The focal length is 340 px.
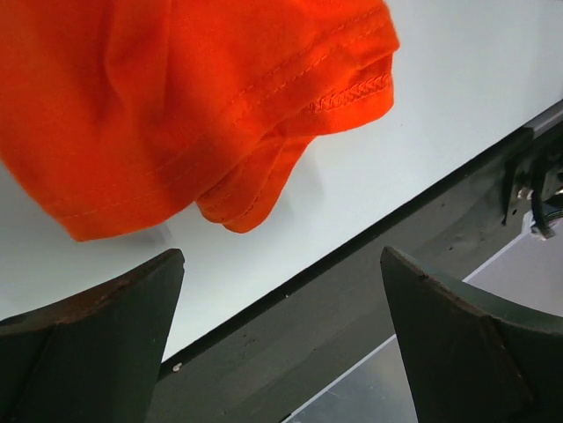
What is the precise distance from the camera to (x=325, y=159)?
179mm

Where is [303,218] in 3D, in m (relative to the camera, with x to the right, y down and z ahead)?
(0.014, 0.003, 0.191)

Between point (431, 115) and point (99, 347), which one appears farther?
point (431, 115)

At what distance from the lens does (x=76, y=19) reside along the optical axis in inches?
3.53

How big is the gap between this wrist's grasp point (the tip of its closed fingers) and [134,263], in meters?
0.063

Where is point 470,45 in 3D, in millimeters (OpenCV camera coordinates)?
(110, -96, 193)

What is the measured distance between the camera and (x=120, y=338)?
9.3cm

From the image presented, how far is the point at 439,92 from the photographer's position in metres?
0.199

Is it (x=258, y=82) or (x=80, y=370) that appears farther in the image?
(x=258, y=82)

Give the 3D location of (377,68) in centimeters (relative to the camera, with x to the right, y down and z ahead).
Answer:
(4.0, -5.9, 13.8)

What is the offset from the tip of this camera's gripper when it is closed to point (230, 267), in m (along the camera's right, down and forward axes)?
(-0.024, 0.011, 0.032)

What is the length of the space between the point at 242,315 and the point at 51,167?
0.134 m

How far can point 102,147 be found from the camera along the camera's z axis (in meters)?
0.103

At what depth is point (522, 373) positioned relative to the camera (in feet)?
0.199

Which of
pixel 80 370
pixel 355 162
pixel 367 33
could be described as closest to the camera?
pixel 80 370

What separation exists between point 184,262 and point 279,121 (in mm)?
78

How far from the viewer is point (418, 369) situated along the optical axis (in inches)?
4.25

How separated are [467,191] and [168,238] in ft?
0.732

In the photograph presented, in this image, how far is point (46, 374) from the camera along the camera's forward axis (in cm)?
6.5

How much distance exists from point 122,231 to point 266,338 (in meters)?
0.135

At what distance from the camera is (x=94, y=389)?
81mm

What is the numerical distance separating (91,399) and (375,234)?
0.187 metres

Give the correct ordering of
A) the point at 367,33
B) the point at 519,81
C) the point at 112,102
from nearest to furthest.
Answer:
the point at 112,102 → the point at 367,33 → the point at 519,81

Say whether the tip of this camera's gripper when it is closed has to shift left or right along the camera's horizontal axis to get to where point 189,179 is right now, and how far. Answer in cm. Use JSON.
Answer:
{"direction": "left", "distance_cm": 2.8}

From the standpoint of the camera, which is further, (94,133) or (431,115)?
(431,115)

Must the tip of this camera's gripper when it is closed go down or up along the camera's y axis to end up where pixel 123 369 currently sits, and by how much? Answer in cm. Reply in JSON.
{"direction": "down", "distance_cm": 2.6}

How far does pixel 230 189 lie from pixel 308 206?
0.223 feet
